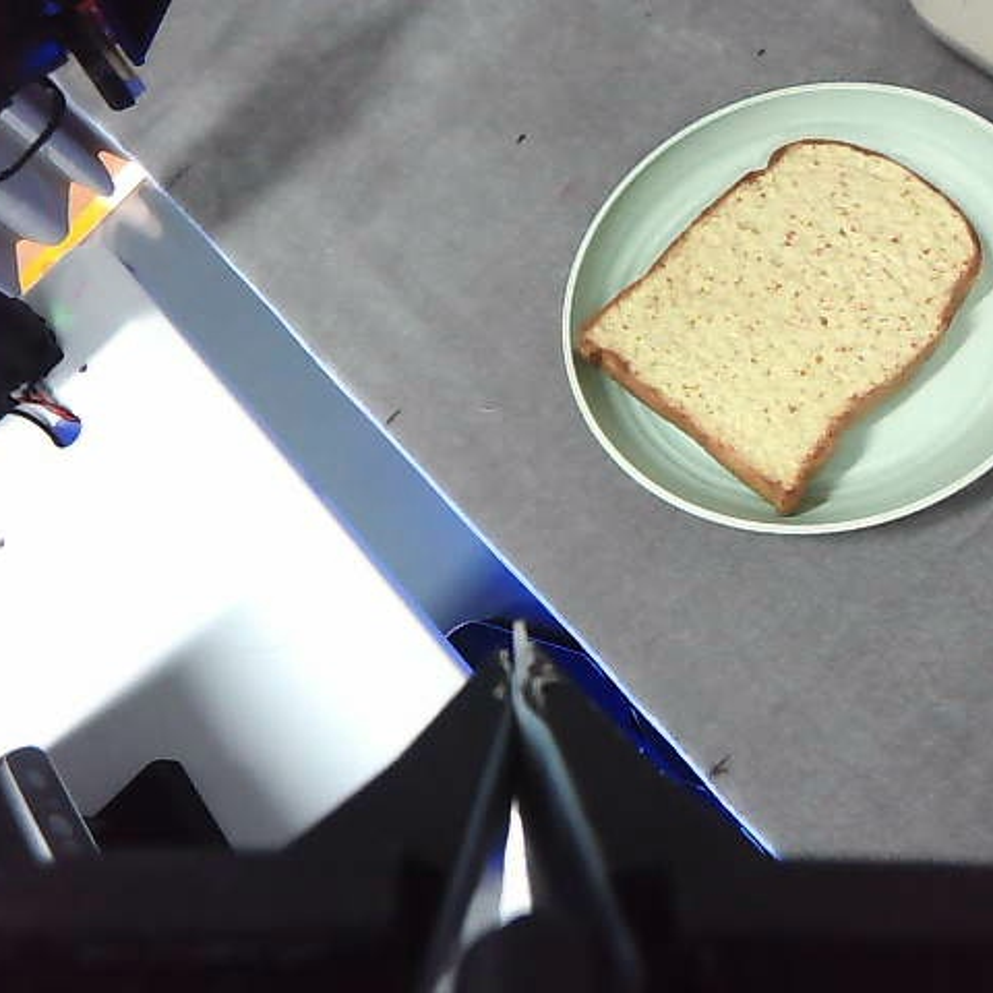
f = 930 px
Which side, right or left, should the arm veer to avoid clipping the plate located at (987,383)? Answer: Left
If the plate located at (987,383) were nudged toward the picture's centre line, which way would it travel, left or right? Answer: Left
